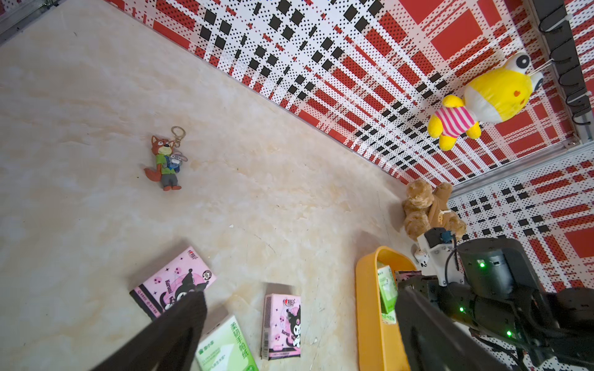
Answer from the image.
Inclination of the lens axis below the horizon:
45°
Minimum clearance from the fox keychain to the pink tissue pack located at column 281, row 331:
19.3 cm
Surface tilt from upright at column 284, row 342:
88°
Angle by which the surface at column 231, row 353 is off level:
4°
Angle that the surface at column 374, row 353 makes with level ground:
82°
